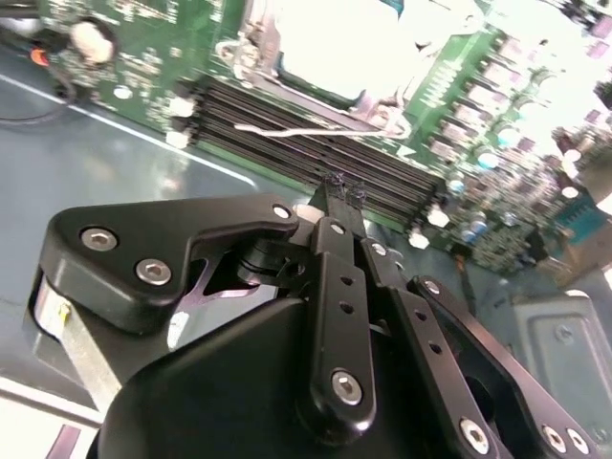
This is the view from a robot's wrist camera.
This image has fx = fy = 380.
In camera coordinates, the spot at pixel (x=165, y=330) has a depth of seven centimetres.
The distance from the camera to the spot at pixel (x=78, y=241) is seven centimetres.
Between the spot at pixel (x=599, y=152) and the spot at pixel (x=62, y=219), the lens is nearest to the spot at pixel (x=62, y=219).
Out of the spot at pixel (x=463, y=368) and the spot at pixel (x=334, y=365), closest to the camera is the spot at pixel (x=334, y=365).
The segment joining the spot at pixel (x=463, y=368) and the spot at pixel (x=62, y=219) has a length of ten centimetres.
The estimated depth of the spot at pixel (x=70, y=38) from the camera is twenty centimetres.
